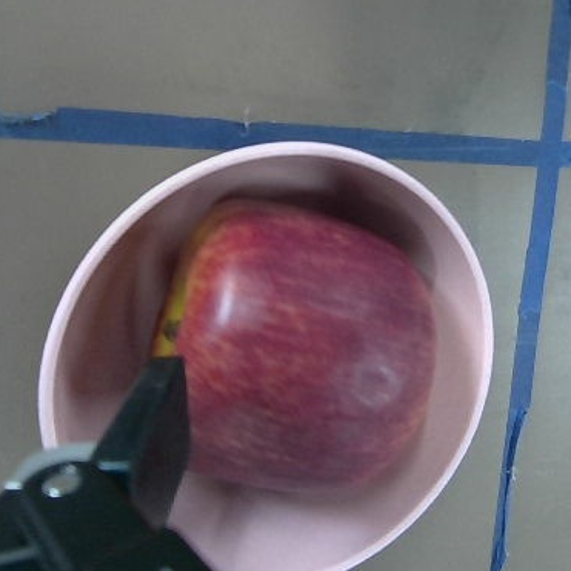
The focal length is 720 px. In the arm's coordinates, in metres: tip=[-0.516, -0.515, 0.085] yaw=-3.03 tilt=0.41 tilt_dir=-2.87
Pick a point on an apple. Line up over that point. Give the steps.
Apple: at (297, 316)
Going straight down, the gripper lands at: (360, 343)
Offset right in the image ≈ -0.015 m
Offset up in the image ≈ 0.009 m
Image right, in the arm's axes = (cos(yaw), sin(yaw)) = (cos(-3.03), sin(-3.03)) = (-0.994, -0.111)
Image up, in the arm's axes = (-sin(yaw), cos(yaw)) = (0.111, -0.994)
Move = offset right × image right + offset up × image up = -0.015 × (-0.994, -0.111) + 0.009 × (0.111, -0.994) = (0.016, -0.007) m
New position = tip + move = (-0.516, -0.515) + (0.016, -0.007) = (-0.500, -0.522) m
Distance to move = √(0.016² + (-0.007)²) = 0.017 m
Lined up already (within 0.02 m)? 0.017 < 0.02, so yes
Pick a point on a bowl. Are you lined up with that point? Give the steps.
Bowl: at (247, 528)
Going straight down, the gripper lands at: (360, 343)
Offset right in the image ≈ -0.025 m
Offset up in the image ≈ -0.059 m
Image right, in the arm's axes = (cos(yaw), sin(yaw)) = (cos(-3.03), sin(-3.03)) = (-0.994, -0.111)
Image up, in the arm's axes = (-sin(yaw), cos(yaw)) = (0.111, -0.994)
Move = offset right × image right + offset up × image up = -0.025 × (-0.994, -0.111) + (-0.059) × (0.111, -0.994) = (0.018, 0.061) m
New position = tip + move = (-0.516, -0.515) + (0.018, 0.061) = (-0.498, -0.454) m
Distance to move = √(0.018² + 0.061²) = 0.064 m
Lined up (within 0.02 m)? 0.064 ≥ 0.02, so no
